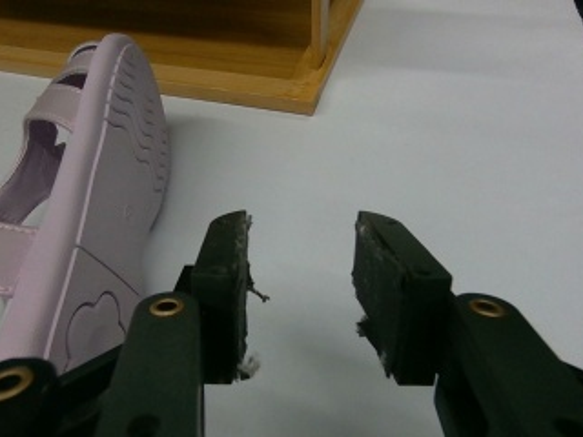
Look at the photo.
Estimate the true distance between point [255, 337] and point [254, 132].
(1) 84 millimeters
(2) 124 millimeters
(2) 124 millimeters
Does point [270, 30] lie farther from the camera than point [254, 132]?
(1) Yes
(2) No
(1) Yes
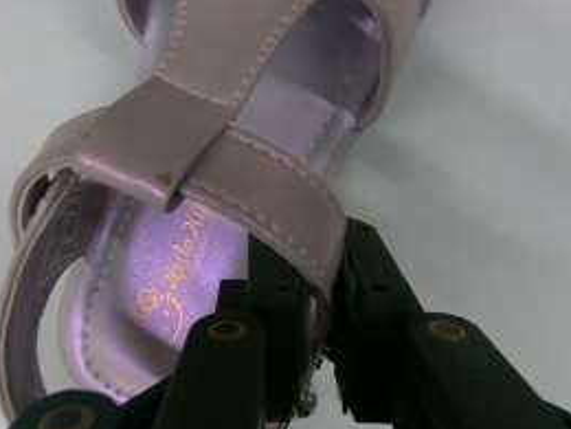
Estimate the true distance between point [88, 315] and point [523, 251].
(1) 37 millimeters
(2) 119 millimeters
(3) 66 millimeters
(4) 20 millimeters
(2) 119 millimeters
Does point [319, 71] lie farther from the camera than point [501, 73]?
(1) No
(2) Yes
(1) No
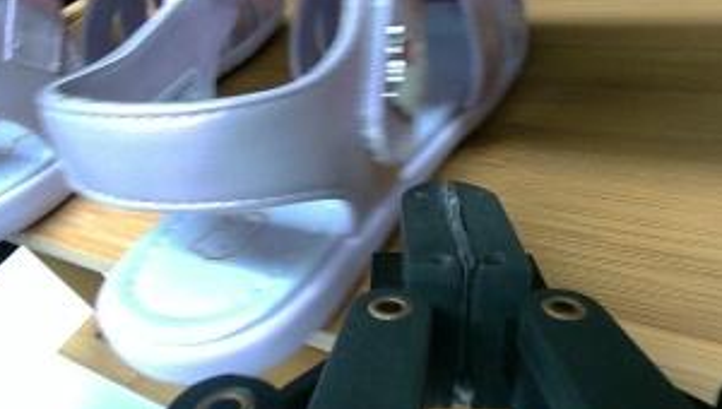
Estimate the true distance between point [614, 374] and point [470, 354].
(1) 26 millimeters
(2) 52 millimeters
(1) 26 millimeters
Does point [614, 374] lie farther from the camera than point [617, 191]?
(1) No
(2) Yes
(1) No
